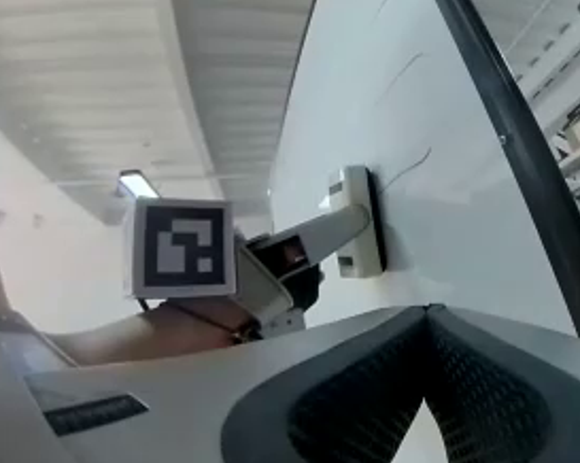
Operator: How far is the whiteboard at <391, 92> from where the picture was taken?
A: 0.55 meters
B: 0.30 meters
Robot: B: 0.30 meters
Operator: Need depth of the eraser at <364, 255> from the camera.
A: 0.15 meters
B: 0.32 meters
Robot: B: 0.32 meters
Operator: What is the distance between the whiteboard at <391, 92> and the eraser at <364, 255>, measured point to point?
A: 0.04 meters
B: 0.09 meters
C: 0.17 meters
Robot: C: 0.17 meters
Operator: What's the depth of pixel <245, 90> in this frame?
A: 1.93 meters
B: 4.24 meters
C: 2.86 meters
D: 6.27 meters
Robot: C: 2.86 meters
Operator: Pixel <179, 164> vs pixel <568, 258>: is the first one farther from the camera?
A: Yes
B: No
Robot: A: Yes
